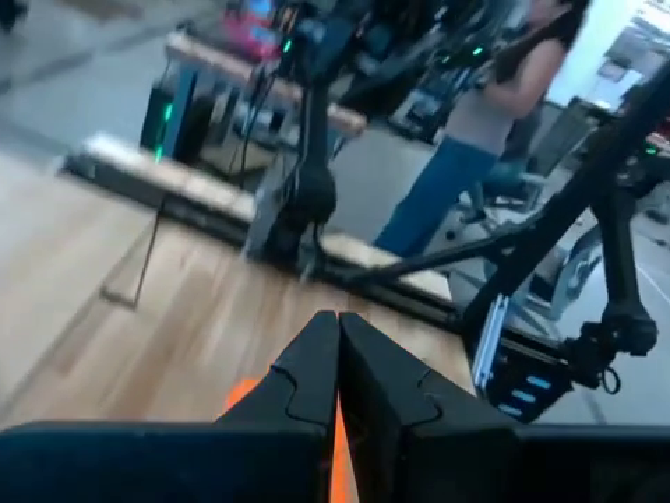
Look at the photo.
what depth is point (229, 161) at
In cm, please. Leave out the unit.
235.6
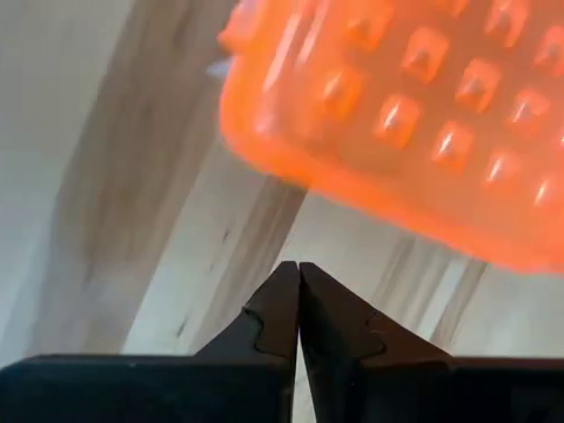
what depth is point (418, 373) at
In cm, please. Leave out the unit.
4.1
